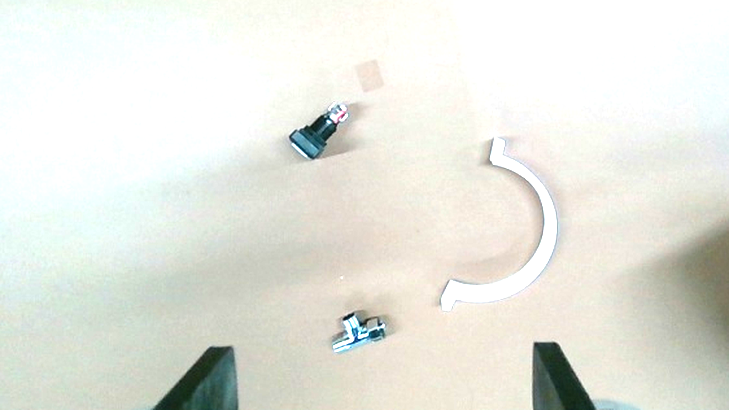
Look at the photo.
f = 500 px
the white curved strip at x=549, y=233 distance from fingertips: 399 mm
